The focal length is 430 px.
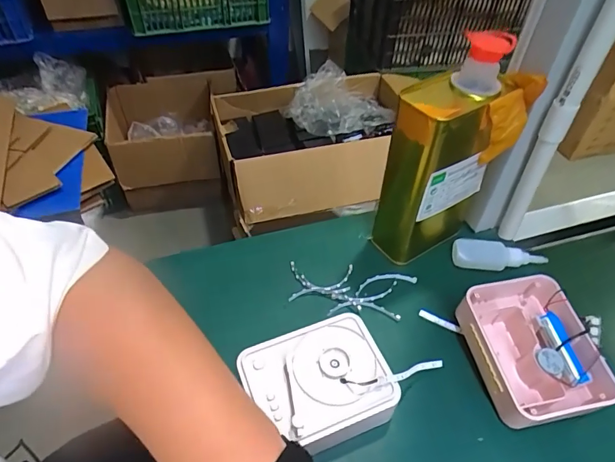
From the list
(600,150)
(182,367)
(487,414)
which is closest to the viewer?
(182,367)

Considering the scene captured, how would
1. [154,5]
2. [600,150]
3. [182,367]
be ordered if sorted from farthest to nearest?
1. [600,150]
2. [154,5]
3. [182,367]

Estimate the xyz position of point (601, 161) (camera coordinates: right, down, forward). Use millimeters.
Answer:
(1315, -311, 1916)

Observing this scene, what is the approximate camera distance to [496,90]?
403mm

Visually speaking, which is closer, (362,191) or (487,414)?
(487,414)

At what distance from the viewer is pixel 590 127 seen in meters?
1.71

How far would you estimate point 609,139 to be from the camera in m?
1.80

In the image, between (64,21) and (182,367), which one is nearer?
(182,367)

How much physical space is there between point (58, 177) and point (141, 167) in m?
0.47

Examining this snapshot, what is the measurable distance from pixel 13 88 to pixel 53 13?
0.28 m

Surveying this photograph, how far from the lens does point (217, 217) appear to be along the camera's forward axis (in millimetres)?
1559

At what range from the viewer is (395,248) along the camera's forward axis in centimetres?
53.4

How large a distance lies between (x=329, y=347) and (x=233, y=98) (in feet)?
4.17

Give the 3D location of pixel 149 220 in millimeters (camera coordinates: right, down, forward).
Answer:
(-570, -37, 1547)

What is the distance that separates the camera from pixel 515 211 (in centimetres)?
51.2

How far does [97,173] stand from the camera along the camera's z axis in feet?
3.14

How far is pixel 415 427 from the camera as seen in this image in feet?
1.36

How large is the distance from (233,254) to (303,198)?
0.87 meters

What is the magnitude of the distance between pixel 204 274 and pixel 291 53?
163.0cm

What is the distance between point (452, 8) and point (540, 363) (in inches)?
53.70

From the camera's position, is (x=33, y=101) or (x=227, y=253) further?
(x=33, y=101)

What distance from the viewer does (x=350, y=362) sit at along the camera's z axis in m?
0.39

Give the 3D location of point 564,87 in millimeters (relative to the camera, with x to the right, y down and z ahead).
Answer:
(236, -132, 393)
